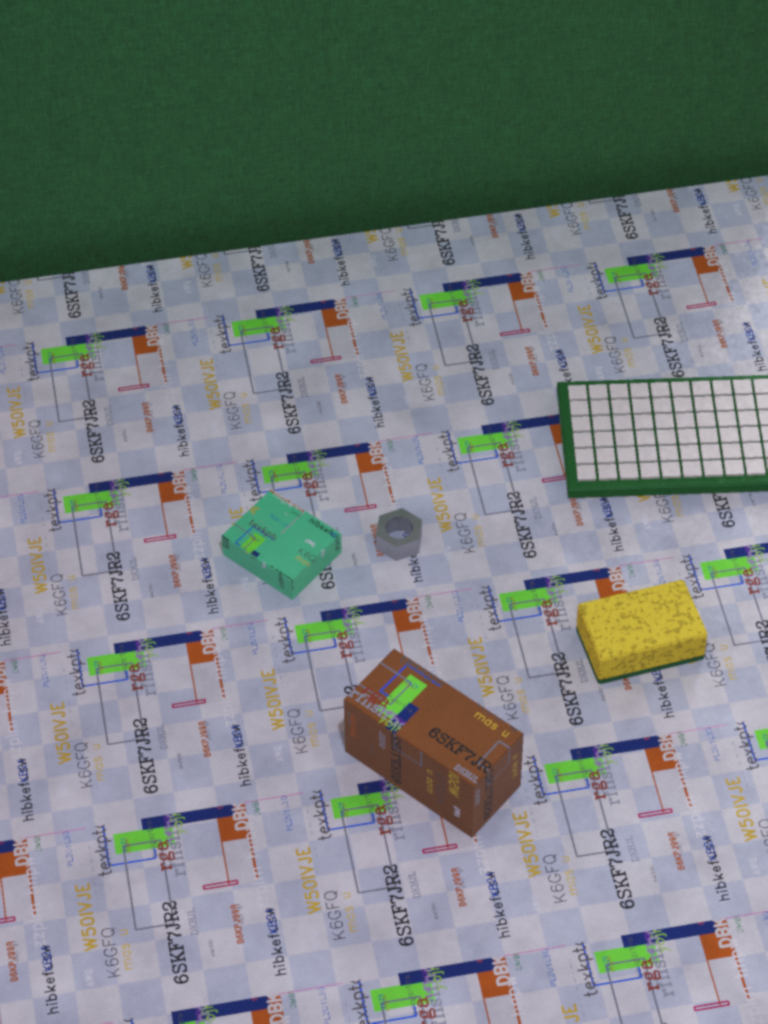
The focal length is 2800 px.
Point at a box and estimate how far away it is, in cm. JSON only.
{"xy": [281, 544], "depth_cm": 244.8}
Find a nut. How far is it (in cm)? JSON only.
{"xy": [399, 524], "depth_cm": 248.5}
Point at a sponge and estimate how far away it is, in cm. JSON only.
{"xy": [641, 631], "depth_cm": 237.6}
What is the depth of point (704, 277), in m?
2.68
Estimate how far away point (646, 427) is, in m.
2.54
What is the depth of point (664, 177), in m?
2.78
